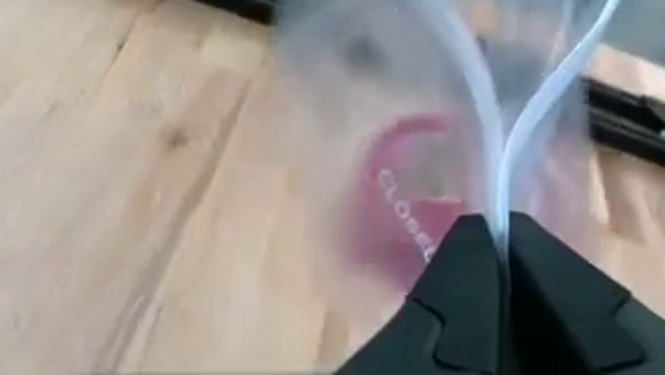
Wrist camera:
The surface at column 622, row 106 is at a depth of 59.9 cm.
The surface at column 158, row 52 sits 49.3 cm from the camera.
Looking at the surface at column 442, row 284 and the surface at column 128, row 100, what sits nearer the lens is the surface at column 442, row 284.
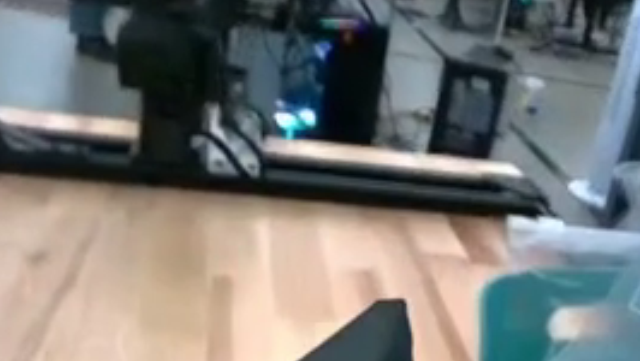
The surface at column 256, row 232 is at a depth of 69.2 cm.
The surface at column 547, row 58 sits 540.2 cm from the camera.
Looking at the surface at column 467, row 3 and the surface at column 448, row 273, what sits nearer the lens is the surface at column 448, row 273.
